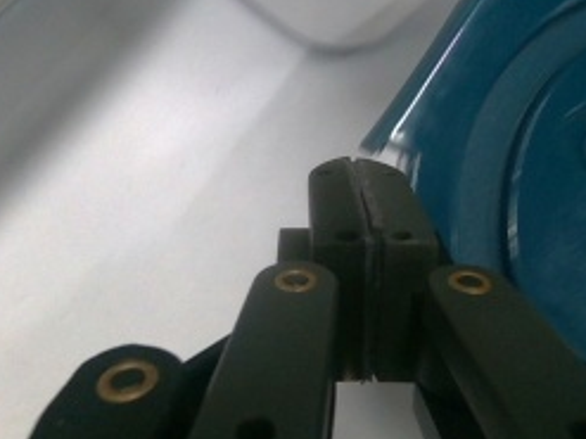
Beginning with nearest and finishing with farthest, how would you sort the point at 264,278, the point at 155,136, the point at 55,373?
1. the point at 264,278
2. the point at 55,373
3. the point at 155,136

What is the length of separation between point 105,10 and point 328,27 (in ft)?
0.258

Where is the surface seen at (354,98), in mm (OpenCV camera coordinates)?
(21, -42, 175)

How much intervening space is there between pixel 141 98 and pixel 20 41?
0.148 feet

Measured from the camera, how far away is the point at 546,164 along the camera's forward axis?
95 millimetres

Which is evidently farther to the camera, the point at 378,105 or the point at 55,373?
the point at 378,105

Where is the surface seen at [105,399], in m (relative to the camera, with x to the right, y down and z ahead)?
(-0.021, 0.020, 0.059)

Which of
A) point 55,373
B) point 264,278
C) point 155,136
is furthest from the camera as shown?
point 155,136

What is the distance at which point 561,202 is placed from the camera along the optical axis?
3.74 inches

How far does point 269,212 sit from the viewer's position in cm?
16.4

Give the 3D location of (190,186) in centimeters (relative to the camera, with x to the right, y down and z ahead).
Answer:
(-3.2, -1.1, 16.5)

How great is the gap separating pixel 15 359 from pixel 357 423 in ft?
0.326

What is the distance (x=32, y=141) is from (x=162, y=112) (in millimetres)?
41

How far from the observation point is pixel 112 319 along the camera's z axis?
0.153 meters

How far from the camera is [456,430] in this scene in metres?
0.072

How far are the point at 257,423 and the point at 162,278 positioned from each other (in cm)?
10.9

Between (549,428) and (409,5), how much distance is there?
0.554ft

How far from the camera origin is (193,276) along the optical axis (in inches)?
6.21

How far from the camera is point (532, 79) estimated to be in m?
0.095

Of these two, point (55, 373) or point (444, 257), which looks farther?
point (55, 373)

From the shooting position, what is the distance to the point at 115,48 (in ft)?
0.575

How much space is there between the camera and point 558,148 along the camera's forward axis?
95mm

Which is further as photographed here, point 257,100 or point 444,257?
point 257,100
